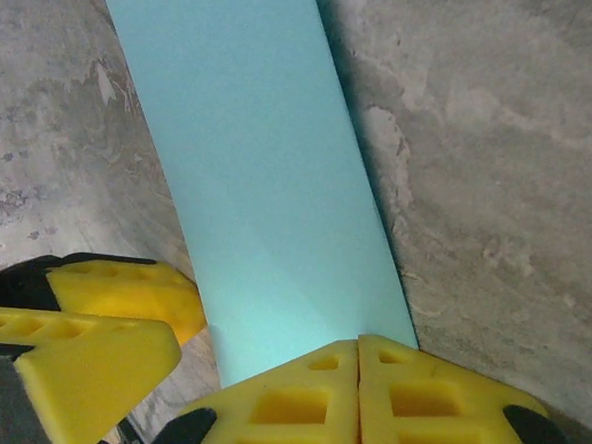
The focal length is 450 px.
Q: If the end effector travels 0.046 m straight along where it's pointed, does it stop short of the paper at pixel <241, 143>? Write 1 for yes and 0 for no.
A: 0
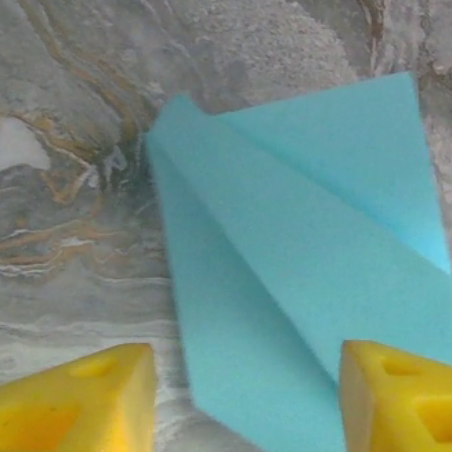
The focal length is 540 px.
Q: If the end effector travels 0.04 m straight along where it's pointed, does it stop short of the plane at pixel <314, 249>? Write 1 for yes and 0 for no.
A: 1
